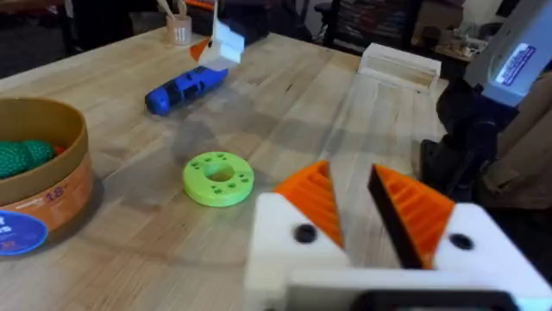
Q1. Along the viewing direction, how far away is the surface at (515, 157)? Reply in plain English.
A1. About 124 centimeters from the camera.

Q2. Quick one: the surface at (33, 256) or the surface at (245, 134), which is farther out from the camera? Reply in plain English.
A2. The farther one is the surface at (245, 134).

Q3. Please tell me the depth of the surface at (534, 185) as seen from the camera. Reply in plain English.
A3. 128 centimeters from the camera.

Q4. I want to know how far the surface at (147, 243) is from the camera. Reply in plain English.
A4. 32 centimeters from the camera.

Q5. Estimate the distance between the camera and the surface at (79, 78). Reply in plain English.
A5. Depth: 57 centimeters.

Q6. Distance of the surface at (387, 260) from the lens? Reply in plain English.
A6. Close to 35 centimeters.

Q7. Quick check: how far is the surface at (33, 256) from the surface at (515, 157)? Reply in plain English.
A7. Close to 152 centimeters.

